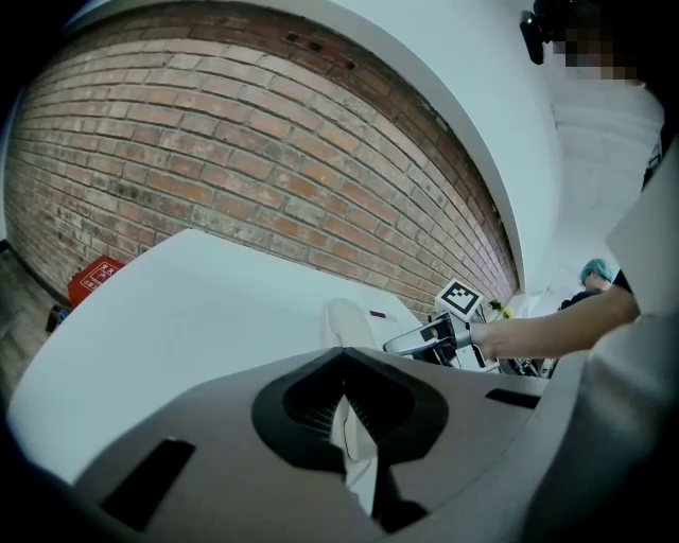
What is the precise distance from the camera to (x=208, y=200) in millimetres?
330

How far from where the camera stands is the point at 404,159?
0.43m

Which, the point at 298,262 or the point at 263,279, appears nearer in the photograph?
the point at 263,279

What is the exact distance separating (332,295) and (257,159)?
0.41 meters

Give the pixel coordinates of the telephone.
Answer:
(355, 318)

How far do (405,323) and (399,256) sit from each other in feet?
0.84

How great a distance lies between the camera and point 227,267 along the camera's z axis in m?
0.31

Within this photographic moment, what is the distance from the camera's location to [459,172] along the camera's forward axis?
0.50 m

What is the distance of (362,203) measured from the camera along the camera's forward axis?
0.46 m

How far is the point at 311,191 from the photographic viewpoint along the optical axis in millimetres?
406

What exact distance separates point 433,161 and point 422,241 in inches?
11.94

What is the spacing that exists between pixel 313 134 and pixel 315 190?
0.15 m

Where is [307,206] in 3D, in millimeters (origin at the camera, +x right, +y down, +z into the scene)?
(-90, -178, 421)

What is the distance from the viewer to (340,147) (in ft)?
1.22

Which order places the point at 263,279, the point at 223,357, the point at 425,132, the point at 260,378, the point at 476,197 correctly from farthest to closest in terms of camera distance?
the point at 476,197, the point at 425,132, the point at 263,279, the point at 223,357, the point at 260,378

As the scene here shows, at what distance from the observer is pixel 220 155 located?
29.0 centimetres

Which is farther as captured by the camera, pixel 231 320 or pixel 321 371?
pixel 231 320

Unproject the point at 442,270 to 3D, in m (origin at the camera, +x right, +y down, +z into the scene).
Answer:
(0.520, 0.003, 0.725)
